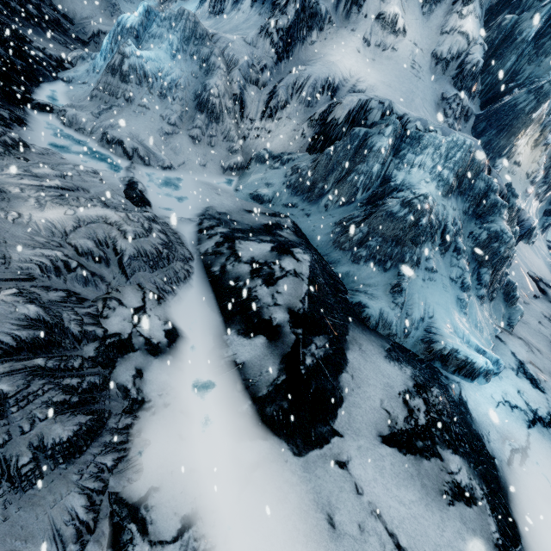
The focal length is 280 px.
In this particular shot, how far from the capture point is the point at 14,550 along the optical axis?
3.05 m

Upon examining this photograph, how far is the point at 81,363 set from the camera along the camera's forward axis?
14.2 ft

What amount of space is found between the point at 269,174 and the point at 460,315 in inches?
373

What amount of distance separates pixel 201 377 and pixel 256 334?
4.80 feet

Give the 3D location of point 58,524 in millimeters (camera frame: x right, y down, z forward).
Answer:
(-2618, 3002, 3318)

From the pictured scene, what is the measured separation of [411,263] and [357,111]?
21.9 ft

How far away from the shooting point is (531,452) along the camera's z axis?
7.45 metres

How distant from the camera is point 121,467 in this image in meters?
4.04

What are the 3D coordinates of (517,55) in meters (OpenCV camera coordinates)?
(16.89, -15.33, 19.20)

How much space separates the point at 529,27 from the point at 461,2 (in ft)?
15.7

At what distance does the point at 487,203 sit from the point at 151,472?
13875 mm

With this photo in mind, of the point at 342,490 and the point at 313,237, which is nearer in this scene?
the point at 342,490

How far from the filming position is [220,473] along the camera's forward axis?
4.69 meters

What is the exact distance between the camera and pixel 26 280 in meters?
4.83

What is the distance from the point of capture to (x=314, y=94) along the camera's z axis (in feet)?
45.2

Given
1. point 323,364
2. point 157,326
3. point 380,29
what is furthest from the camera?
point 380,29

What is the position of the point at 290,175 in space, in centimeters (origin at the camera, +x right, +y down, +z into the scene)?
(67, -444, 1220)

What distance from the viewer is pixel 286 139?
13.2 meters

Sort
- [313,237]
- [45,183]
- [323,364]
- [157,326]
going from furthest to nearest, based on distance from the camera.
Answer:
[313,237]
[45,183]
[323,364]
[157,326]

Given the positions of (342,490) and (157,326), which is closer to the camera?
(342,490)

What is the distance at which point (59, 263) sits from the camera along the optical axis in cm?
538

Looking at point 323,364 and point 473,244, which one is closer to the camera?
point 323,364

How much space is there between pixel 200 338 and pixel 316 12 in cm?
1892
